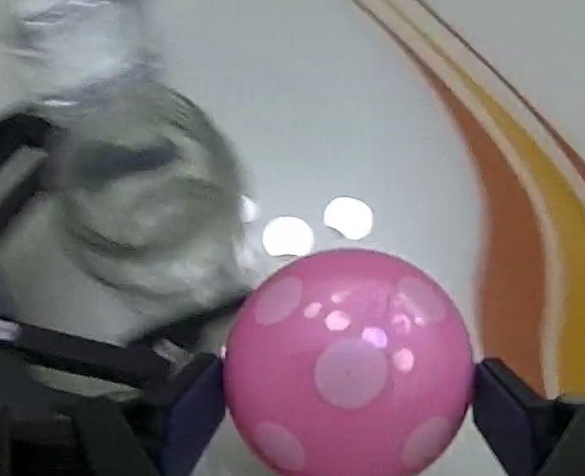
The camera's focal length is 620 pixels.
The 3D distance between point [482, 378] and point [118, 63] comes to 23.6 centimeters.
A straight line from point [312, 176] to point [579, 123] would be 16.8 centimeters long.
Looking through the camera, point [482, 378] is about 12.8 centimeters away.
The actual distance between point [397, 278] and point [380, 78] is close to 23.5 centimeters.
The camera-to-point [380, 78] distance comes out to 34.3 centimeters.
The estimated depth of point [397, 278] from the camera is 13.2 centimeters.
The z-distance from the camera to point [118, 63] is 28.7 centimeters.
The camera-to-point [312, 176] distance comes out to 32.5 centimeters.
